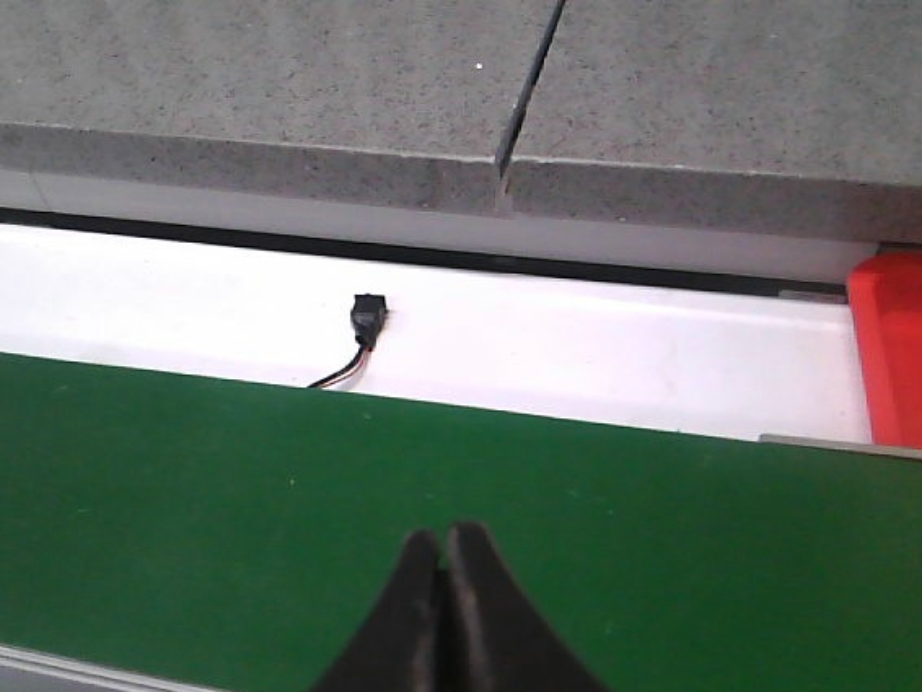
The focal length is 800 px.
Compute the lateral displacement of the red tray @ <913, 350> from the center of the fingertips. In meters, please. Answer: 0.267 m right
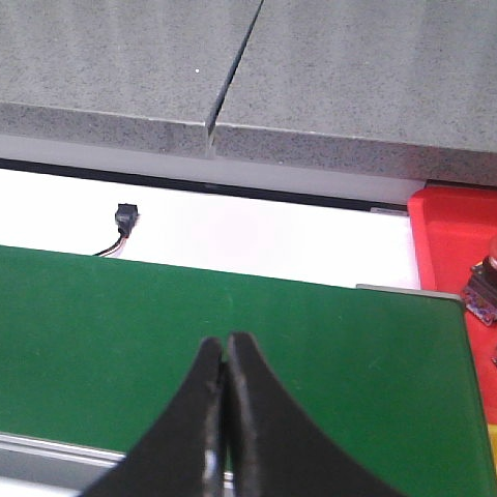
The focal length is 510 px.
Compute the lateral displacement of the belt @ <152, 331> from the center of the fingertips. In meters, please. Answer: 0.052 m left
